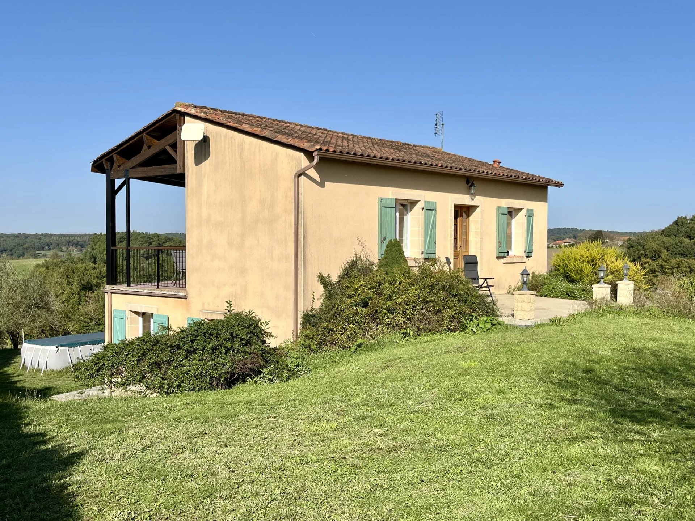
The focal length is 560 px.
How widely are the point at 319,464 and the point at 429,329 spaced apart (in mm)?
5606

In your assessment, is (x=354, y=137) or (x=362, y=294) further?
(x=354, y=137)

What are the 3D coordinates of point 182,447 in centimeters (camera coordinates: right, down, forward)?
(-136, 154, 464)

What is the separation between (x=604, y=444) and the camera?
4.18m

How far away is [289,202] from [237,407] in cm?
501

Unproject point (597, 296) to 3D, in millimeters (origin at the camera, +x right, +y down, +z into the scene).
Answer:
(5269, 752, 11883)

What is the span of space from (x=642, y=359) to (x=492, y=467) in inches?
158

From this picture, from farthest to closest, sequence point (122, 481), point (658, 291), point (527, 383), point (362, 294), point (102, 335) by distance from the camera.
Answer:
point (102, 335)
point (658, 291)
point (362, 294)
point (527, 383)
point (122, 481)

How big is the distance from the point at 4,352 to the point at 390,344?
22.3 m

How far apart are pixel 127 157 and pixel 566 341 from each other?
1107cm

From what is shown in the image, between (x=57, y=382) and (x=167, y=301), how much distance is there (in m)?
4.39

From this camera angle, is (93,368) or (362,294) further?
(362,294)

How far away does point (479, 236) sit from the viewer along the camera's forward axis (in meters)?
13.9

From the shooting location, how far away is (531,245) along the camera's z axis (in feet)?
51.3

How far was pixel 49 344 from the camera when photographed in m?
17.7

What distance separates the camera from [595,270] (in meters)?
14.5

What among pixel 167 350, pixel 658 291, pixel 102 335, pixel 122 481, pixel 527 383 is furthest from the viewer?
pixel 102 335

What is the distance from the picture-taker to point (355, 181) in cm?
1108

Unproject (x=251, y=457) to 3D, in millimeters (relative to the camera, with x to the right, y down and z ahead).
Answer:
(-731, 1507, 4301)

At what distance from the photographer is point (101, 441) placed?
16.0ft

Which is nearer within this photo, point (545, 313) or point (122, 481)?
point (122, 481)

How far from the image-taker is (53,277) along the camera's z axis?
35969mm

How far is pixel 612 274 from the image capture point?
47.3 ft
